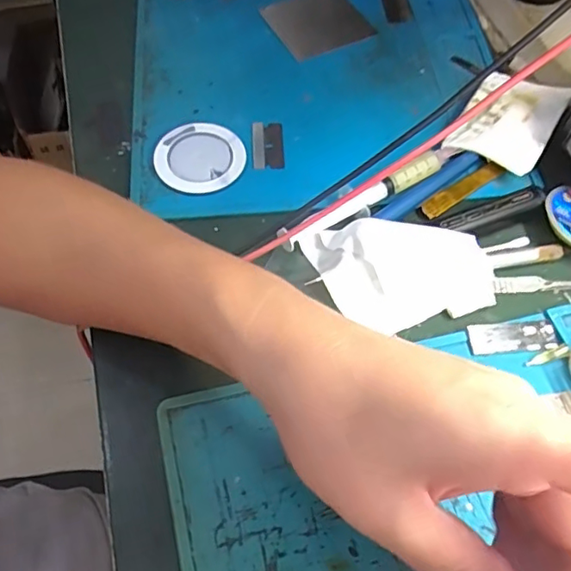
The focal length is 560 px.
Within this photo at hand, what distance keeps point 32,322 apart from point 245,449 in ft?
3.292

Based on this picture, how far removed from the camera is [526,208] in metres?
0.329

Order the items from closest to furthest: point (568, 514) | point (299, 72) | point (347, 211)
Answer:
point (568, 514)
point (347, 211)
point (299, 72)

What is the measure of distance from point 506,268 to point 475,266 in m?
0.018

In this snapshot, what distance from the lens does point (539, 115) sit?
14.02 inches

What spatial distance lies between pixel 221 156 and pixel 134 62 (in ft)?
0.338

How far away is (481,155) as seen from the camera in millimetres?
348

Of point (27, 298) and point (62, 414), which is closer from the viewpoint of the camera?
point (27, 298)

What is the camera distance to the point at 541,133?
350mm

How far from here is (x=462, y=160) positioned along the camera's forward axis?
34.6 cm

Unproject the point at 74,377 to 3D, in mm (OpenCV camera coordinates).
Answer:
(-415, 181, 1056)

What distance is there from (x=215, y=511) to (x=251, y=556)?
0.079 ft

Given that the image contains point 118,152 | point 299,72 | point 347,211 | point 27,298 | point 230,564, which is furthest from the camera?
point 299,72

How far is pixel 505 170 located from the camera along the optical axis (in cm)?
35.1

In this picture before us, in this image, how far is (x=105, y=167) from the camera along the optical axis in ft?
1.148

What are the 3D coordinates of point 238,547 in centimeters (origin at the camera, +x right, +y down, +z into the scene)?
(-2.0, 11.4, 23.8)

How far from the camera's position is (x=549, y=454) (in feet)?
0.514

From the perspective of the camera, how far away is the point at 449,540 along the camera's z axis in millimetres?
177

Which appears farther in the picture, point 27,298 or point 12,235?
point 27,298

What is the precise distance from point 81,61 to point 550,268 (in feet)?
1.118

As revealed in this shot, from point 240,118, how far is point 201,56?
6.6cm

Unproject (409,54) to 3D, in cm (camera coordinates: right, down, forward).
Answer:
(8.6, -16.1, 40.5)

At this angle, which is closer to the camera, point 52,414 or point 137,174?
point 137,174
